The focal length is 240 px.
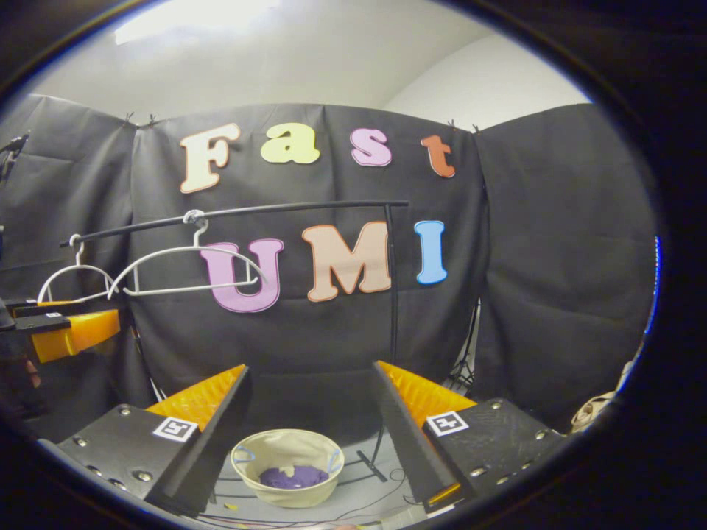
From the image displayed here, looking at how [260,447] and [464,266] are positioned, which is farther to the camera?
[464,266]

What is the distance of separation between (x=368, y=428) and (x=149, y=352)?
115.5 cm

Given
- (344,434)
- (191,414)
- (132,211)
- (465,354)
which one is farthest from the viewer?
(465,354)

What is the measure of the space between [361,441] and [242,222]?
145.1 cm

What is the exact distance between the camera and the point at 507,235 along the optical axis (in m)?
0.961

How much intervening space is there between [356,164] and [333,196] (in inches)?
7.87

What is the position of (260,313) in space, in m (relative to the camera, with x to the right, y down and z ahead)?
(-0.338, 0.206, 0.804)

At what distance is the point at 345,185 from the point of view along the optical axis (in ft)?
2.881

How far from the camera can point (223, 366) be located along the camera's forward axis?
2.416 feet

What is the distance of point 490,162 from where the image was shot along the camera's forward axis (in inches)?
40.05

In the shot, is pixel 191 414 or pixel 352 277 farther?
pixel 352 277

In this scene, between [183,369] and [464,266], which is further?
[464,266]

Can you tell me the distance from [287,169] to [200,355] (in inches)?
35.04

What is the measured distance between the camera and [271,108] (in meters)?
0.810

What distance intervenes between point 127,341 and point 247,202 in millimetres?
781

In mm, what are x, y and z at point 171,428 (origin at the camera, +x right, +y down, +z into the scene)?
(-65, 73, 49)

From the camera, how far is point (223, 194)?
0.753 meters

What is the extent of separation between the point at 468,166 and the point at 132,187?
161.0 cm

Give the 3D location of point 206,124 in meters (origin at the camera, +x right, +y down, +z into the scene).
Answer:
(-0.604, -0.725, 0.721)

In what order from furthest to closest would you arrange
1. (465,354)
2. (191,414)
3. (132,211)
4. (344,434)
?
(465,354) > (344,434) > (132,211) > (191,414)

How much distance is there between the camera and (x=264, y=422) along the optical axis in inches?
32.35

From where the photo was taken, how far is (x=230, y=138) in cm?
75.5

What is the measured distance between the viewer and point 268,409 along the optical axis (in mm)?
821
